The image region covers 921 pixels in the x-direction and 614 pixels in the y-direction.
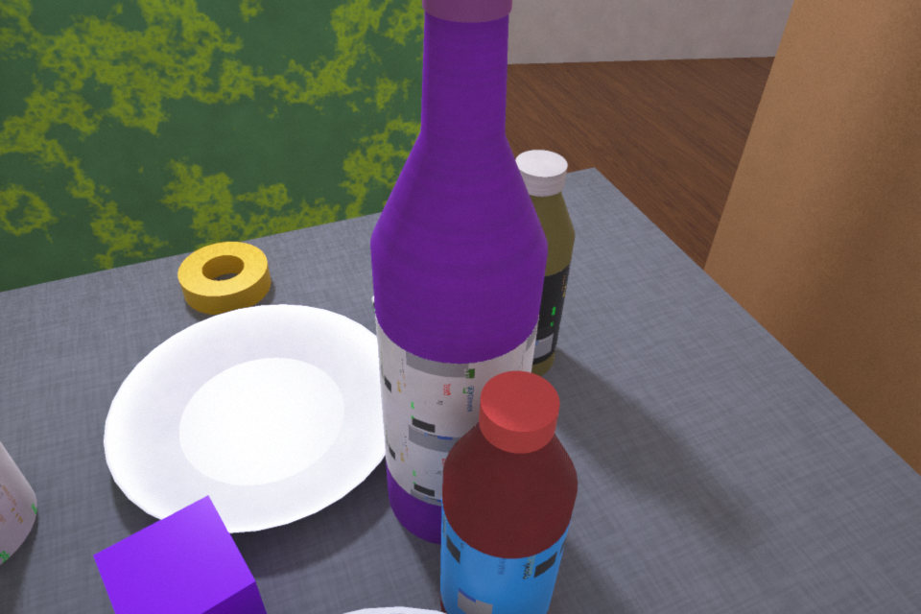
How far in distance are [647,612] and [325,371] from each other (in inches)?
9.96

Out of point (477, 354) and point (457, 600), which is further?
point (457, 600)

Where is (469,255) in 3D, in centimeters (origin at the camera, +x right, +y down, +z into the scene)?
(0.3, -2.0, 26.6)

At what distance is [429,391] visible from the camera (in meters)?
0.311

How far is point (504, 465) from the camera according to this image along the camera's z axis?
26.8 cm

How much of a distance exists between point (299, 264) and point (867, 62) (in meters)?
1.103

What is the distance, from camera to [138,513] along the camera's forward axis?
40.6 centimetres

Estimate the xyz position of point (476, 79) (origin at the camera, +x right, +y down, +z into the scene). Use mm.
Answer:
(5, -77, 236)

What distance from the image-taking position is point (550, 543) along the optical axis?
0.948ft

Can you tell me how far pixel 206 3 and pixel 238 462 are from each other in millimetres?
556

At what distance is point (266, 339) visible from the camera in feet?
1.641

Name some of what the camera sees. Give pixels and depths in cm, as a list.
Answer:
- plate (250,416): 45.5 cm
- bottle (507,502): 27.2 cm

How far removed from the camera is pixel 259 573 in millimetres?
381

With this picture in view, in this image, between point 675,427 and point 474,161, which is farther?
point 675,427

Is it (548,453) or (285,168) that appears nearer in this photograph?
(548,453)

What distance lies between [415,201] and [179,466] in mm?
258

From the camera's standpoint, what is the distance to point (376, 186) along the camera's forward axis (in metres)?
0.995

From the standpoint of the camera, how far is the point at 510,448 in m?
0.260
